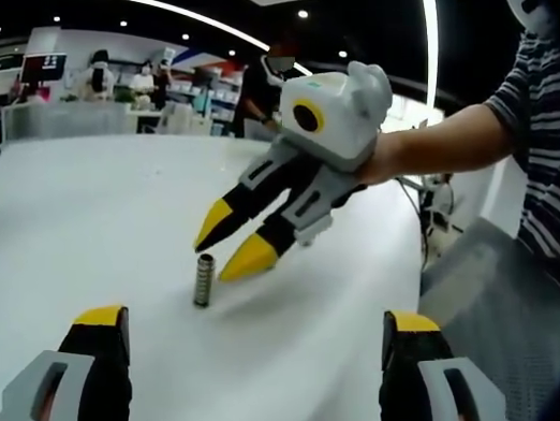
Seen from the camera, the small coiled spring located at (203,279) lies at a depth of 0.2 m.
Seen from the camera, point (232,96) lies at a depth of 4.5 m.
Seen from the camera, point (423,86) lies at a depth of 3.4 m.
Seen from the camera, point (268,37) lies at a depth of 3.7 m.
